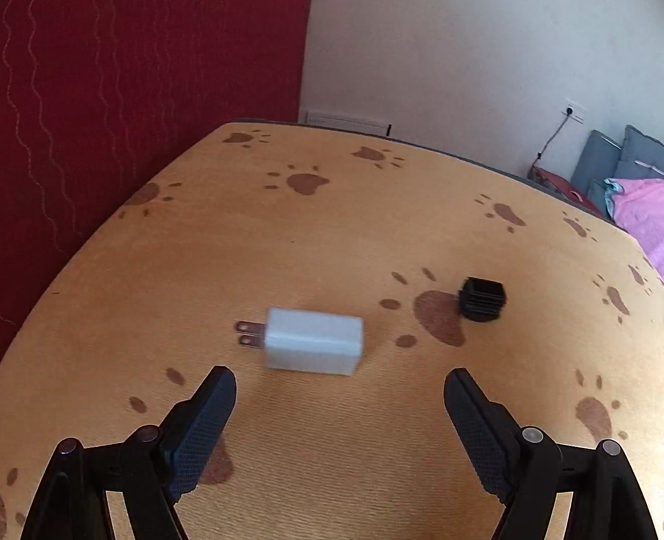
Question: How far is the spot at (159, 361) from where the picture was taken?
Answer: About 13.9 centimeters

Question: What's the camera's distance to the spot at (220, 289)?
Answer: About 18.0 centimeters

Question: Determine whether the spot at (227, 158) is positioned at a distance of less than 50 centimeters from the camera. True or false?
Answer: True

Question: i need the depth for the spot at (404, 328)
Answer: About 17.7 centimeters

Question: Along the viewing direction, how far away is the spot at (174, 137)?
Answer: About 33.6 centimeters

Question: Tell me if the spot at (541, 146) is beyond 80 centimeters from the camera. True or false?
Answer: True

